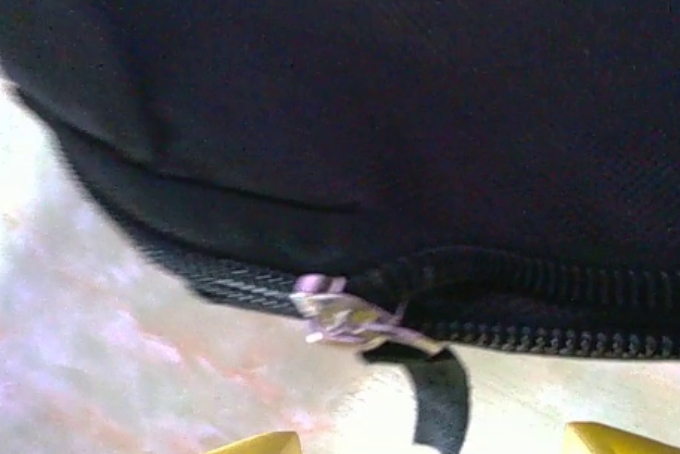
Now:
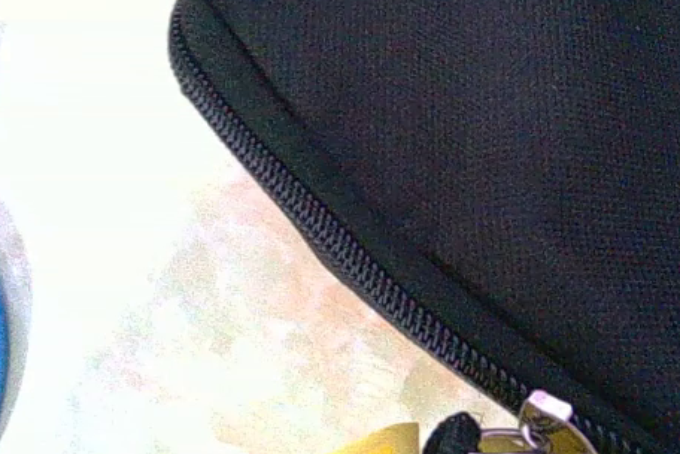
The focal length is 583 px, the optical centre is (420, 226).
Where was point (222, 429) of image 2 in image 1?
[145, 320]
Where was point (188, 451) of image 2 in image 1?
[116, 343]
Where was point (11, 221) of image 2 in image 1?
out of view
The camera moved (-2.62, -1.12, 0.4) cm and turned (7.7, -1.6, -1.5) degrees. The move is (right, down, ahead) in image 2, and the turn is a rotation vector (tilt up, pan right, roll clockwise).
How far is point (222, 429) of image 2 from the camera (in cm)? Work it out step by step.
Match in image 1: (145, 320)
Lens distortion: small
With the camera's turn undone = (145, 320) rotated by (-7.7, 1.6, 1.5) degrees = (153, 394)
Shift in x = 153 - 222 = -69 px
Pixels from centre = 153 - 420 = -267 px
Depth = (focal length × move right - pixels from centre × move ahead) / shift = (583 × (-2.62) - (-267) × 0.4) / (-69) = (-1527.46 - (-106.8)) / (-69) = -1420.66 / (-69) = 20.6 cm
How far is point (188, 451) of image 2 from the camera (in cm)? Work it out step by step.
Match in image 1: (116, 343)
Lens distortion: small
With the camera's turn undone = (116, 343) rotated by (-7.7, 1.6, 1.5) degrees = (122, 417)
Shift in x = 122 - 188 = -66 px
Pixels from centre = 122 - 420 = -298 px
Depth = (focal length × move right - pixels from centre × move ahead) / shift = (583 × (-2.62) - (-298) × 0.4) / (-66) = (-1527.46 - (-119.2)) / (-66) = -1408.26 / (-66) = 21.3 cm
